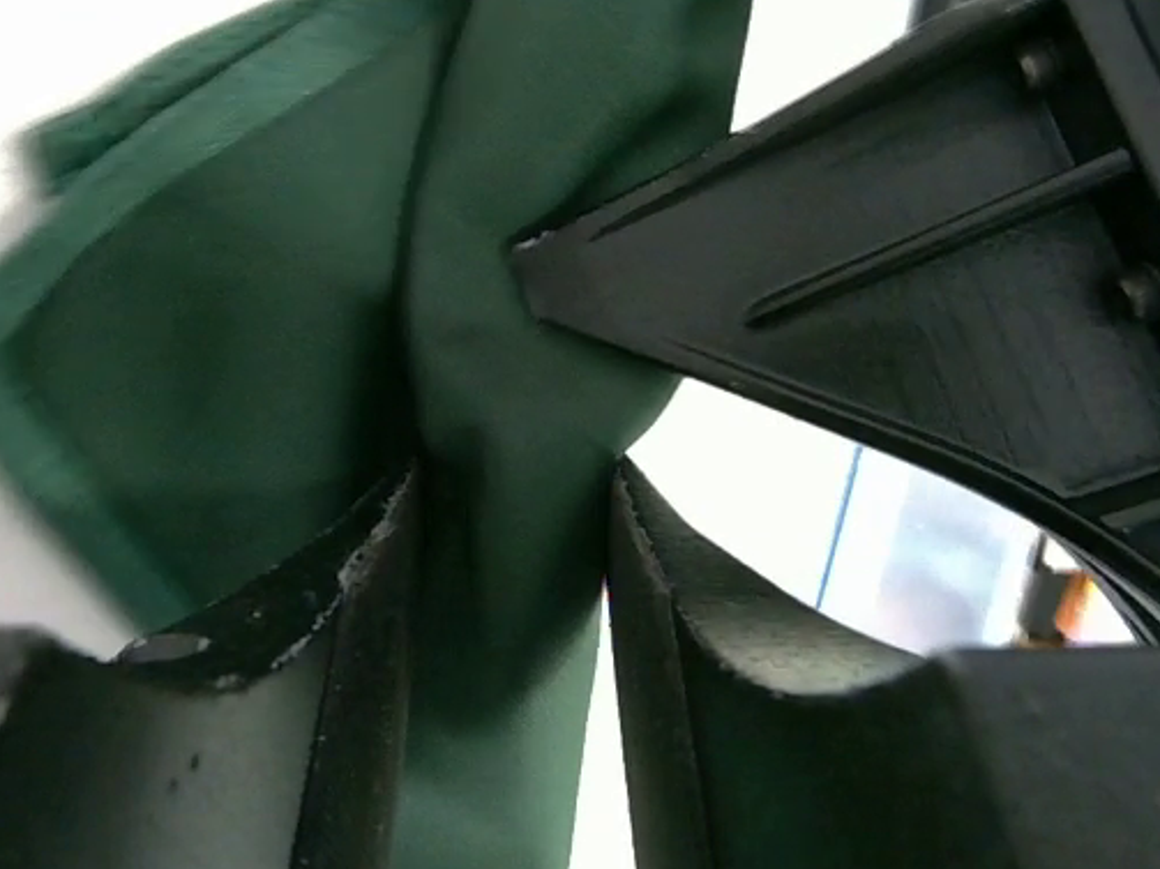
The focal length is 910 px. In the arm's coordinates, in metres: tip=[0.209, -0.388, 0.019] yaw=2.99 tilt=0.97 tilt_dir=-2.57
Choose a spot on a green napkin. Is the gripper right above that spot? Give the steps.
Green napkin: at (229, 310)
Where the gripper would land: (505, 469)
Gap right in the picture ≈ -0.040 m
Gap up in the picture ≈ 0.032 m
Picture right, in the arm's axes = (cos(yaw), sin(yaw)) = (cos(2.99), sin(2.99)) = (-0.989, 0.151)
Picture up, in the arm's axes = (-sin(yaw), cos(yaw)) = (-0.151, -0.989)
Move = gap right * picture right + gap up * picture up = -0.040 * (-0.989, 0.151) + 0.032 * (-0.151, -0.989) = (0.035, -0.038) m
Goal = tip + move = (0.209, -0.388) + (0.035, -0.038) = (0.244, -0.426) m
Length of the move = sqrt(0.035^2 + (-0.038)^2) = 0.052 m
Lined up (within 0.02 m)? 0.052 >= 0.02, so no
